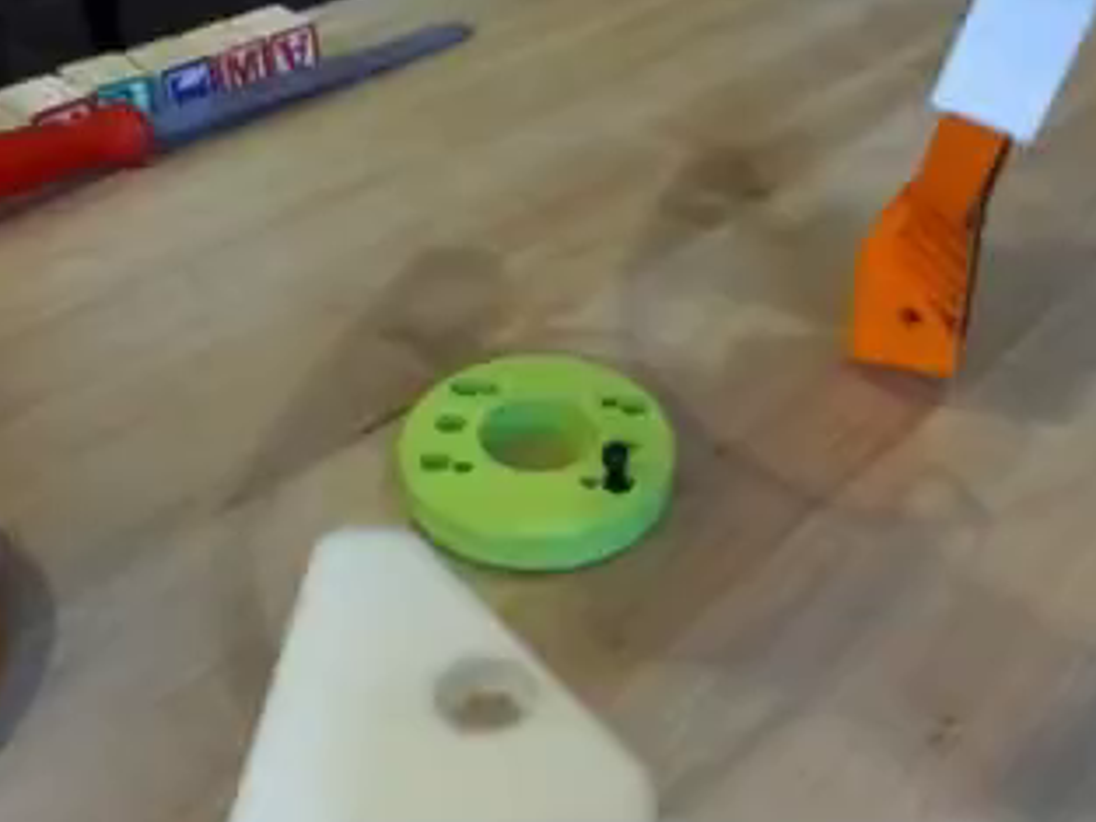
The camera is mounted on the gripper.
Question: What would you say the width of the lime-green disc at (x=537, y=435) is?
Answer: Around 87 millimeters, I'd say.

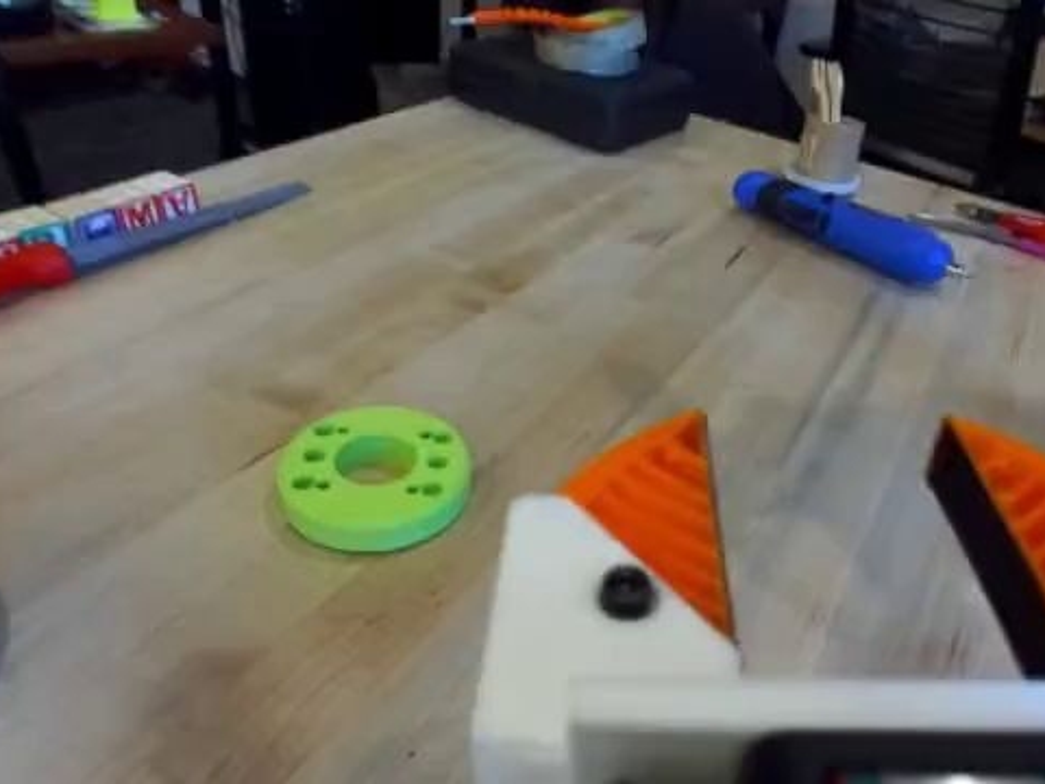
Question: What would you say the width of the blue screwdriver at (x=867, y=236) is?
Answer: Around 43 millimeters, I'd say.

